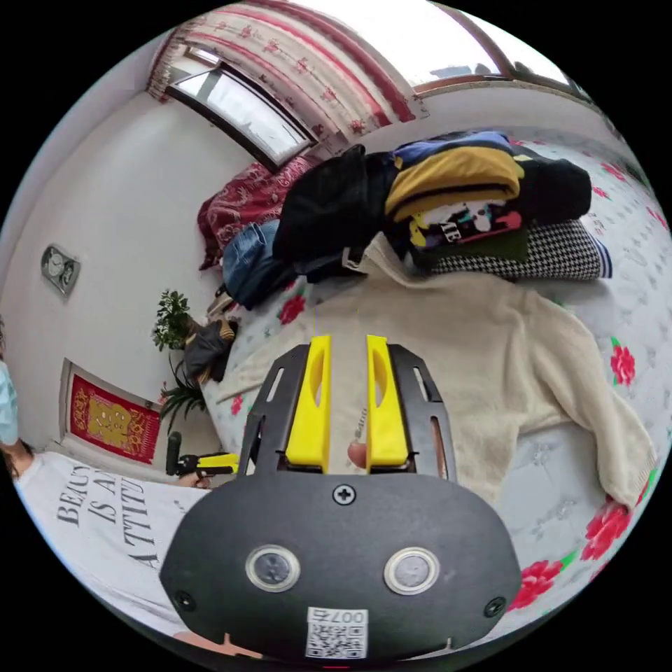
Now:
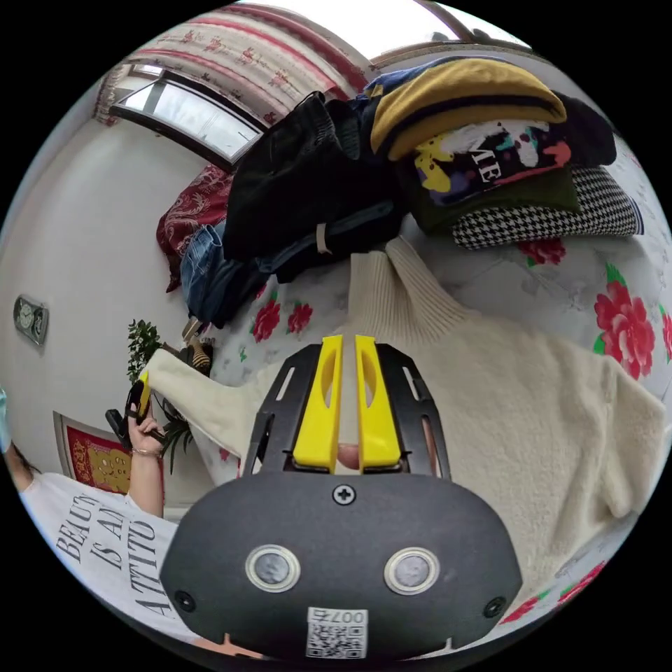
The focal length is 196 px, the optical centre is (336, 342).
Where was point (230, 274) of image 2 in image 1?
[269, 268]
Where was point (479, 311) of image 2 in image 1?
[438, 322]
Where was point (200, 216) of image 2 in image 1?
[242, 209]
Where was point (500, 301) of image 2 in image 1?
[454, 318]
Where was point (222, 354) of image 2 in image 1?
[246, 331]
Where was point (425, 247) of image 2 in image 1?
[416, 276]
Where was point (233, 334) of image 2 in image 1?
[259, 317]
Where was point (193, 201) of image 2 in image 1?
[238, 194]
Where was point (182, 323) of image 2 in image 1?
[208, 300]
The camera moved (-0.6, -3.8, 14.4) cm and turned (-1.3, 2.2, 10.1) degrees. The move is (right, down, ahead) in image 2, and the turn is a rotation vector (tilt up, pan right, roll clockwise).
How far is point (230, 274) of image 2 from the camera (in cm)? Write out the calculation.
Same point in image 1: (269, 268)
Lens distortion: too large to triangulate
Depth by eye ≈ 52.0 cm
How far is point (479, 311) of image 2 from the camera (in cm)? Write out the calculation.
Same point in image 1: (438, 322)
Lens distortion: too large to triangulate
Depth by eye ≈ 20.3 cm
